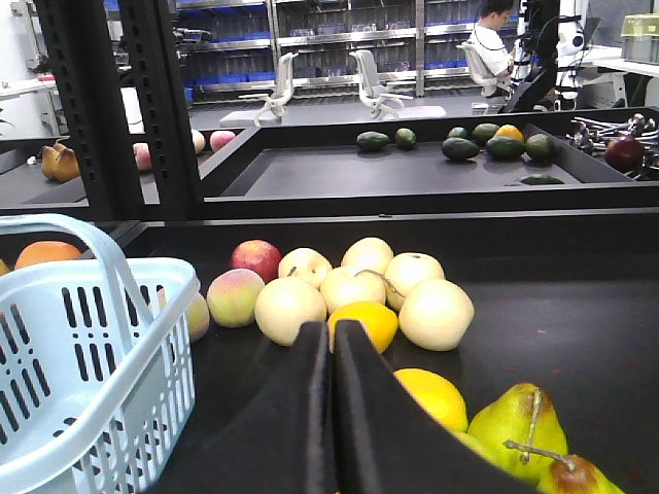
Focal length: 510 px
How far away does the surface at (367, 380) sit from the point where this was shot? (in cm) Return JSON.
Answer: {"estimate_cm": 8.8}
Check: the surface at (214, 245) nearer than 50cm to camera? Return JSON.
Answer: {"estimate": false}
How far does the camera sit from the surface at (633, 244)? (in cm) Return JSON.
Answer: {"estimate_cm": 77.3}
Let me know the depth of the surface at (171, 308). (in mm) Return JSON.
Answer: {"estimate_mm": 417}
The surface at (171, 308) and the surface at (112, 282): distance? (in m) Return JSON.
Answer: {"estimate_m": 0.080}
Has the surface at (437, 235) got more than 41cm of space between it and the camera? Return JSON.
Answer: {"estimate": true}
